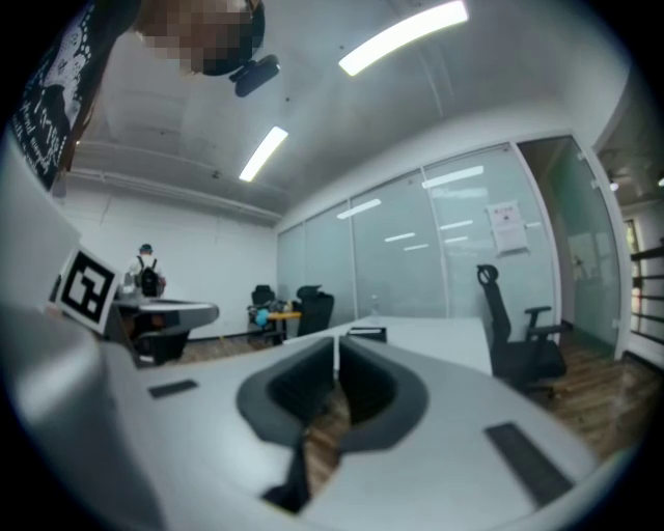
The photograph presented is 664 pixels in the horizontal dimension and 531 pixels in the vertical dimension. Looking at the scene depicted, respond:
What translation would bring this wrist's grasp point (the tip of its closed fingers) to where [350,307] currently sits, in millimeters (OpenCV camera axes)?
(196, 546, 1971)

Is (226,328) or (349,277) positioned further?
(226,328)

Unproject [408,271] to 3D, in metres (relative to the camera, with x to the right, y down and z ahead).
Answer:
(0.782, 0.081, 1.605)

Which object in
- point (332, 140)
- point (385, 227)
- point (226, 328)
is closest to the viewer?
point (385, 227)

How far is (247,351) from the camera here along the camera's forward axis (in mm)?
2211

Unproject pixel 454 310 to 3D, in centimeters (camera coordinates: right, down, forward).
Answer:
(113.0, 44.7, 124.4)

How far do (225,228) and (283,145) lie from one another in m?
2.204

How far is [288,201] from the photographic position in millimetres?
3517

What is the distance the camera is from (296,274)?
118.15 inches

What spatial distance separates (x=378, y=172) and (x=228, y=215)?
10.996ft

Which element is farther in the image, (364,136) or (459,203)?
(364,136)

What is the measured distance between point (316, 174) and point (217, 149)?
6.645ft

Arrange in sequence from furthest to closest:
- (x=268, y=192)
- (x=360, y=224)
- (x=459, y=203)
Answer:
(x=268, y=192), (x=360, y=224), (x=459, y=203)

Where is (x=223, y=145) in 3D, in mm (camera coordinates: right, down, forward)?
(-2065, -2167, 2070)

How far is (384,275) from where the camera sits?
1.792 m

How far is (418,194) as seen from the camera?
61.58 inches

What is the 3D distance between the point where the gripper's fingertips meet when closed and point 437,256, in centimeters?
165.9

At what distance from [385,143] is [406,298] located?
2.120 metres

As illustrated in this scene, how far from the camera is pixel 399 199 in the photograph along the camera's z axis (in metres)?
1.718

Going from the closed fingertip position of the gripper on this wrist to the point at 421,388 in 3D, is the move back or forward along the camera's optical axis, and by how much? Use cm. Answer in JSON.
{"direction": "back", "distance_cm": 5.9}

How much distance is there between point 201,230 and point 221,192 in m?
1.050

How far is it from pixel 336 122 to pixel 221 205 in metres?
2.690

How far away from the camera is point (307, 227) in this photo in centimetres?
289.3

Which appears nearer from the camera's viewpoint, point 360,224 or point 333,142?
point 360,224

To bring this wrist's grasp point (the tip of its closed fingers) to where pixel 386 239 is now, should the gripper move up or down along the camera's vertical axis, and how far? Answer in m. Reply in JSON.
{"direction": "up", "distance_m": 0.351}

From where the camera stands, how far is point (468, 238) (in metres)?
1.210

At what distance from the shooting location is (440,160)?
53.72 inches
